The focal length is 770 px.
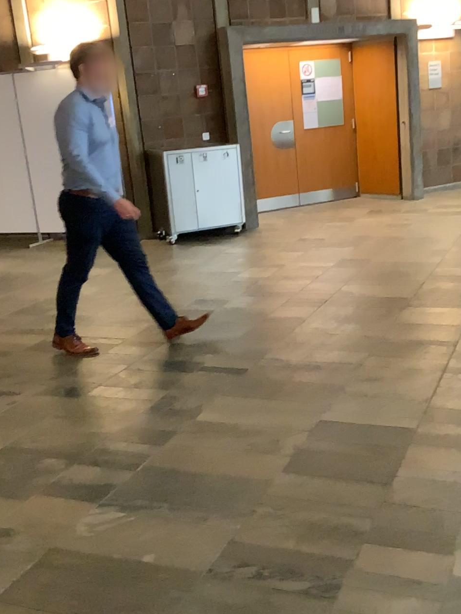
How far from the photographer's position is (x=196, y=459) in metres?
3.34

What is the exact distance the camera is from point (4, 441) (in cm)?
372

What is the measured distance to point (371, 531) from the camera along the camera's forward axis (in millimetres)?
2663

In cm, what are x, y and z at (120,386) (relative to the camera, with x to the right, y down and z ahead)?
(-60, 43, 427)

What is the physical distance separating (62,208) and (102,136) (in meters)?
0.51

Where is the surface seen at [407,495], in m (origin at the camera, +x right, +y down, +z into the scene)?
(0.66, 0.70, 2.86)

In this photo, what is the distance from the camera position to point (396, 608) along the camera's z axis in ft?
7.41

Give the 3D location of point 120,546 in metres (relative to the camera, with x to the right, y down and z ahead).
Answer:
(-0.38, 0.83, 2.75)

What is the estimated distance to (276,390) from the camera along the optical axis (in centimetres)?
398

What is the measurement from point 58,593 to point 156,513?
0.51 meters

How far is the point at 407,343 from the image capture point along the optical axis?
4431mm

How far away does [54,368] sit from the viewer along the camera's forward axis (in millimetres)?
4645

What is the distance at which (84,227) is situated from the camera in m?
4.60

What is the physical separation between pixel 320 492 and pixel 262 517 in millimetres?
266

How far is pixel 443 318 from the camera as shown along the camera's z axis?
4790mm
